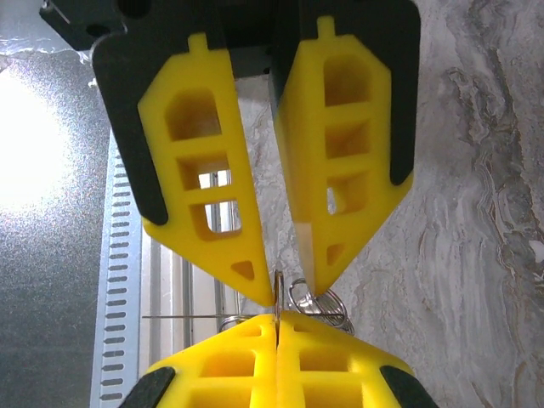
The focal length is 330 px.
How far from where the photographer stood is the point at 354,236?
0.275ft

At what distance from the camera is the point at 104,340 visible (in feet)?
0.96

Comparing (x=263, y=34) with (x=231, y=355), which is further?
(x=263, y=34)

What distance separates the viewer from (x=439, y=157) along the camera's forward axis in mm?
352

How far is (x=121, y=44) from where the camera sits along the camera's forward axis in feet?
0.21

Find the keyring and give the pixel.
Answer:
(322, 303)

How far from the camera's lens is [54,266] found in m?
0.32

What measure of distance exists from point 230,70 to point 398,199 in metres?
0.05

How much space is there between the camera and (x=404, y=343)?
0.29m

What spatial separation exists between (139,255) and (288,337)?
0.915 feet

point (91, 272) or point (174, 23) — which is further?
point (91, 272)

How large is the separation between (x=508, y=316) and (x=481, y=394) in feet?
0.24

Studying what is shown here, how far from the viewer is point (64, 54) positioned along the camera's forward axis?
0.41 m

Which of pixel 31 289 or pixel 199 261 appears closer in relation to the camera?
pixel 199 261

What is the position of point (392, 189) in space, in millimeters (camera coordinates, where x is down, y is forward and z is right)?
(-4, 81, 29)

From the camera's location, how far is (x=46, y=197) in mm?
343

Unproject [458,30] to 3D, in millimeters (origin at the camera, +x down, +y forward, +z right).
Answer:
(-220, 414, 234)

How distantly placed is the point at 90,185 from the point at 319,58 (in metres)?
0.34
